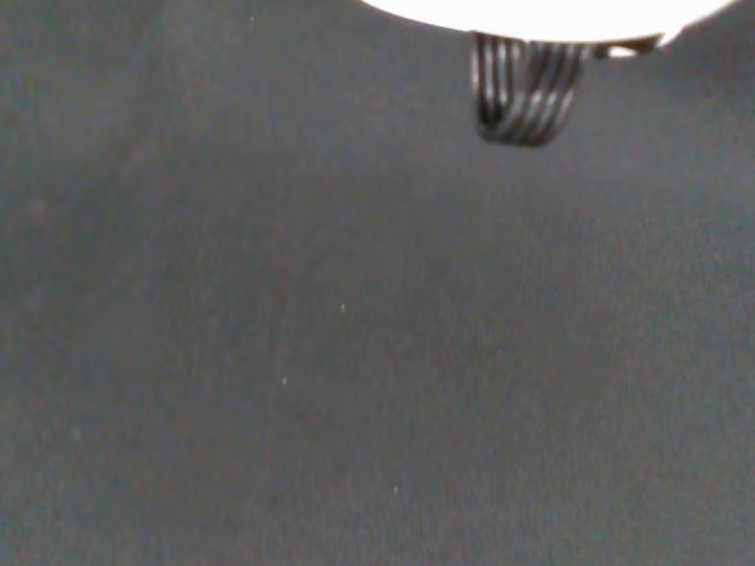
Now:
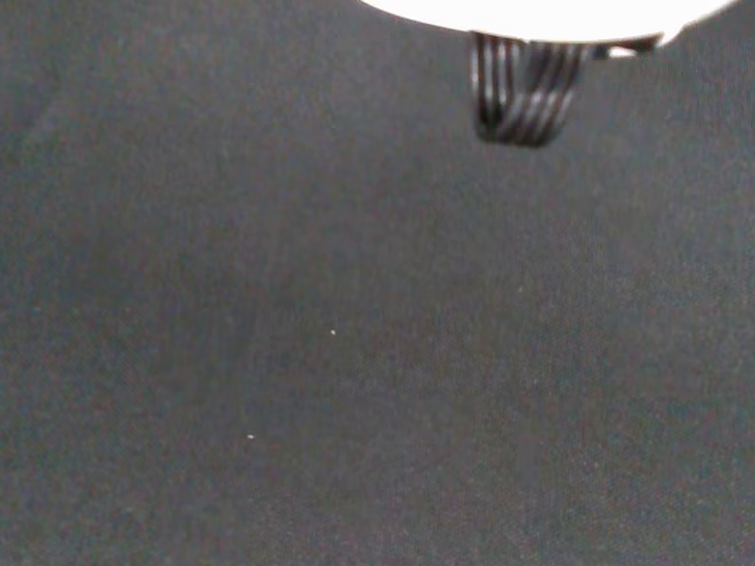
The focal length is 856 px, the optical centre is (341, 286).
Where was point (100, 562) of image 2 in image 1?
[177, 467]
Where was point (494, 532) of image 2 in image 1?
[456, 446]
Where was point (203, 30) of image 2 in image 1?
[242, 85]
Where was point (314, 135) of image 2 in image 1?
[325, 161]
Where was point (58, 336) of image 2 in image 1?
[143, 309]
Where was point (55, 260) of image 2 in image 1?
[140, 255]
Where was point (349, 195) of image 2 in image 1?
[351, 205]
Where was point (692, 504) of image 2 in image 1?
[600, 426]
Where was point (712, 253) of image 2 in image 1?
[618, 245]
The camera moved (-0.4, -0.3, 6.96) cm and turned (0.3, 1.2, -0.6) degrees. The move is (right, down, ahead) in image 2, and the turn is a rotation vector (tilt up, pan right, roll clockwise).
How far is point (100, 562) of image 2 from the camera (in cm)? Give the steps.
Same point in image 1: (177, 467)
Lens distortion: small
Corrected for the turn = (177, 467) rotated by (-0.3, -1.2, 0.6) degrees = (156, 471)
Parallax in y = 471 - 562 = -91 px
Pixels from centre = 471 - 286 = 185 px
Depth = (focal length · move down - pixels from centre · move ahead) / parallax = (856 · (-0.3) - 185 · 6.96) / (-91) = (-256.8 - 1287.6) / (-91) = -1544.4 / (-91) = 17.0 cm
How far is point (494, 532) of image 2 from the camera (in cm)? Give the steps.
Same point in image 1: (456, 446)
Lens distortion: small
Corrected for the turn = (456, 446) rotated by (-0.3, -1.2, 0.6) degrees = (436, 451)
Parallax in y = 451 - 532 = -81 px
Pixels from centre = 451 - 286 = 165 px
Depth = (focal length · move down - pixels from centre · move ahead) / parallax = (856 · (-0.3) - 165 · 6.96) / (-81) = (-256.8 - 1148.4) / (-81) = -1405.2 / (-81) = 17.3 cm
